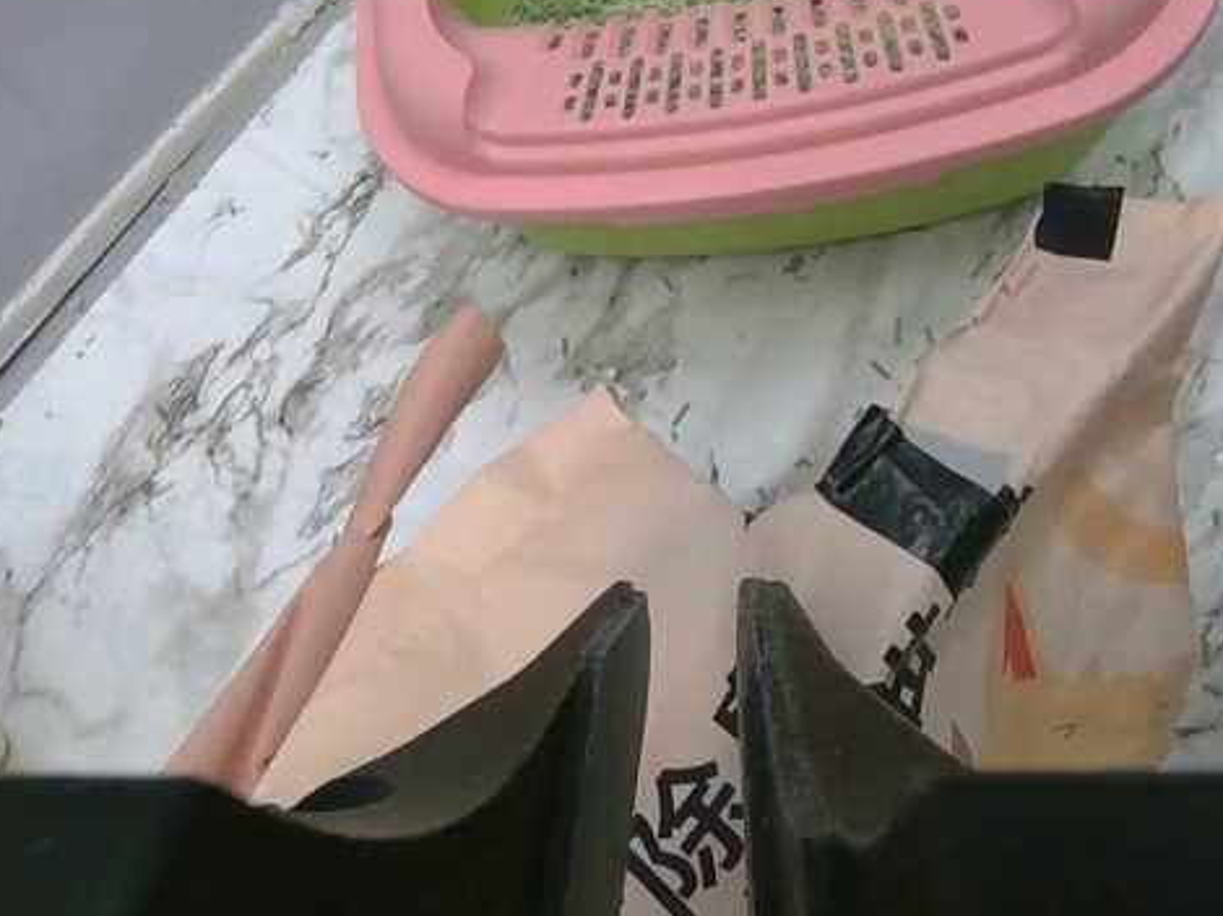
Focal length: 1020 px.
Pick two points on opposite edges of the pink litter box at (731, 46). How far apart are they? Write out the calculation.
Physical size ≈ 25.7 cm
Edges: (360, 46), (1190, 46)
Size in pixels = 1190 − 360 = 830 px
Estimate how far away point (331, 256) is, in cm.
42.9
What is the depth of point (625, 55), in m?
0.314
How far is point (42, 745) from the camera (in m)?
0.387
